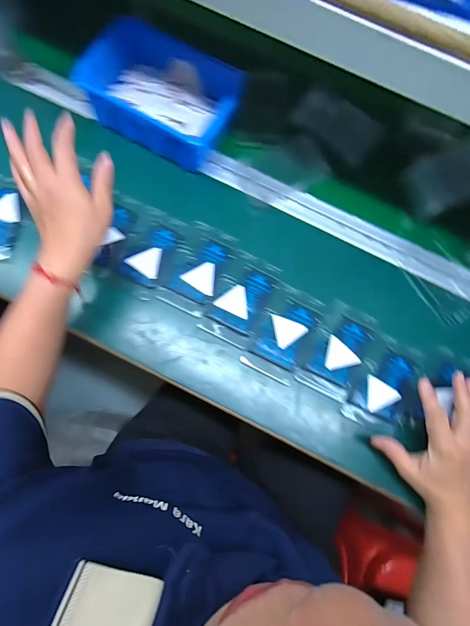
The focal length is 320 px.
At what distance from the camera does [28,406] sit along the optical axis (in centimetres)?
29.3

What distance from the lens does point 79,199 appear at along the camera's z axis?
1.141 ft

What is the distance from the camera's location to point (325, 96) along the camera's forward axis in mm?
552

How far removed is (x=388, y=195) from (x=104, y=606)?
0.58 metres

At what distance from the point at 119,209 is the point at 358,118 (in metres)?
0.38

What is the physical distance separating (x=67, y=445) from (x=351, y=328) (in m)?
0.54

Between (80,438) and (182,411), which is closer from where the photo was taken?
(182,411)

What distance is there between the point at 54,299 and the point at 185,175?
287 millimetres

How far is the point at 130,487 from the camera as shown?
0.768ft

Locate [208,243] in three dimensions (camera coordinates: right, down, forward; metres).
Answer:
(-0.040, -0.095, 0.473)

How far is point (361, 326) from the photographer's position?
0.46 m

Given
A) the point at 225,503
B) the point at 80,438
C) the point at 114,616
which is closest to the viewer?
the point at 114,616

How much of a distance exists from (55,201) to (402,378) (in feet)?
1.56

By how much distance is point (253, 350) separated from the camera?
1.453 ft

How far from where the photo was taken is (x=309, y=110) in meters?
0.55

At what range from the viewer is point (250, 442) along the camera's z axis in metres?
0.59

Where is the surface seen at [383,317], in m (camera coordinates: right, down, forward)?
(0.223, 0.012, 0.513)

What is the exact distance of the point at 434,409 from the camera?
1.295 feet

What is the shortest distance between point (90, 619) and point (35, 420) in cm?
20.8

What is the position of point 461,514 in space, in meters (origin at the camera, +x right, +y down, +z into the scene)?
(0.261, 0.235, 0.368)

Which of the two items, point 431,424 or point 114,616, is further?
point 431,424

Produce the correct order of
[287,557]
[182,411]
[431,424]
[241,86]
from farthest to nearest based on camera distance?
[182,411] > [241,86] > [431,424] > [287,557]

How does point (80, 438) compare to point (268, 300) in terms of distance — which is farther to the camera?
point (80, 438)
